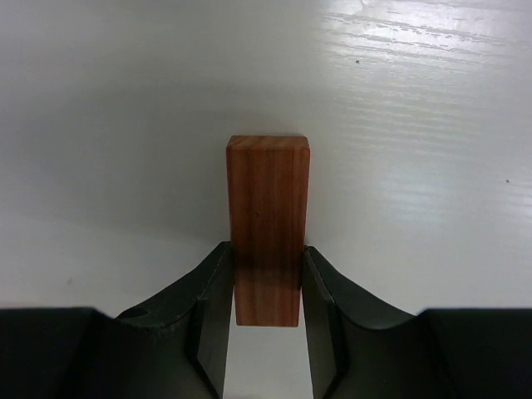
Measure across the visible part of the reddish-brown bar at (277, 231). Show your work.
Actual size: about 2.8 cm
Opposite edges: (231, 231), (304, 231)
Size in the image = 304 - 231 = 73 px
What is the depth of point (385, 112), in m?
0.12
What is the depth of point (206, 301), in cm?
8.2
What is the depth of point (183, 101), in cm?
12.0
